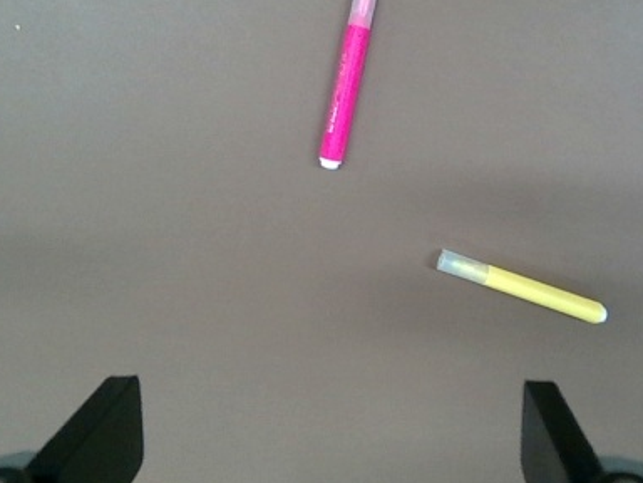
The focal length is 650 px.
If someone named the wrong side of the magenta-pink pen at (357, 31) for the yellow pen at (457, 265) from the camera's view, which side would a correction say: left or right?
Right.
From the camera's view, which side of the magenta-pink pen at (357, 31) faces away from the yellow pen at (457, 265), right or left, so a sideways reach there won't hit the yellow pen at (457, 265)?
Left.
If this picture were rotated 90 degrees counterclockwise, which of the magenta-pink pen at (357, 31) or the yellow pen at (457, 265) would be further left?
The magenta-pink pen.
